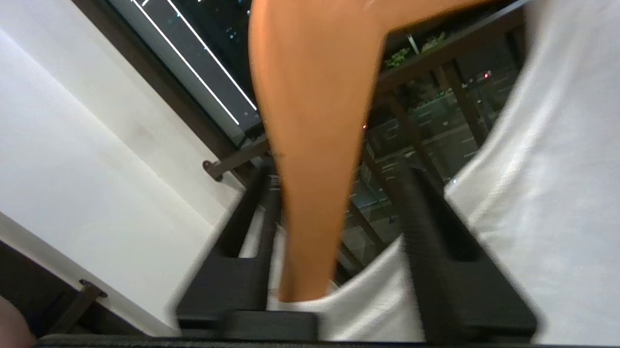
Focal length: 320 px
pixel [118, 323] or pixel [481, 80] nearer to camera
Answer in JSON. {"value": "pixel [481, 80]"}
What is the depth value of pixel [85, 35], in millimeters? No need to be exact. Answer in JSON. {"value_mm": 806}
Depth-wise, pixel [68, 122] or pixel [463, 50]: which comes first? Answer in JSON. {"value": "pixel [463, 50]"}
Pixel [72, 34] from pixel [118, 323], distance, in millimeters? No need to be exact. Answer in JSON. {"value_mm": 741}
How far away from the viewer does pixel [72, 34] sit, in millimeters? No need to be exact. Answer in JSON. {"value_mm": 792}
